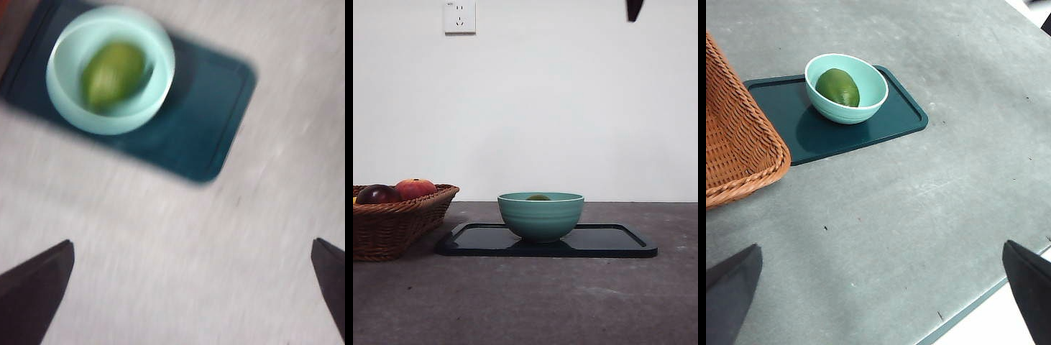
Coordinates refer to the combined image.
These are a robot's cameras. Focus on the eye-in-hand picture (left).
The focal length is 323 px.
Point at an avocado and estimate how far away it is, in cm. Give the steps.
Pixel: (111, 75)
Edge pixels: (84, 104), (139, 49)
Apparent size = √((139 − 84)² + (104 − 49)²) = 78 px
True size ≈ 8.1 cm
Depth = focal length × true size ÷ apparent size = 323 × 8.1 ÷ 78 = 33.5 cm
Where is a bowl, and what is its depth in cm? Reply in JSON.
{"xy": [65, 97], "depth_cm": 32.8}
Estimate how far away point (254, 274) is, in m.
0.357
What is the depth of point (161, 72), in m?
0.333
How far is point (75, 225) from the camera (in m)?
0.357
